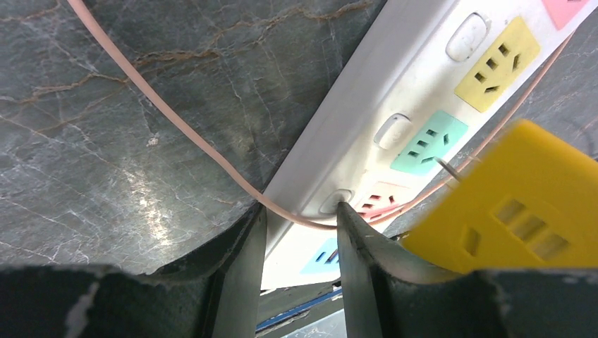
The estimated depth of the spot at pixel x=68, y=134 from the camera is 10.1 cm.
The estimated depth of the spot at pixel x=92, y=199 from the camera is 12.1 cm.
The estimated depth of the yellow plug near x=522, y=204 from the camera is 9.4 cm.
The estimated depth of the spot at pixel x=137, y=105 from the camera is 10.4 cm.
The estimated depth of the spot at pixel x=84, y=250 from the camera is 13.7 cm.
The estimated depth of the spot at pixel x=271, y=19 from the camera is 10.4 cm.
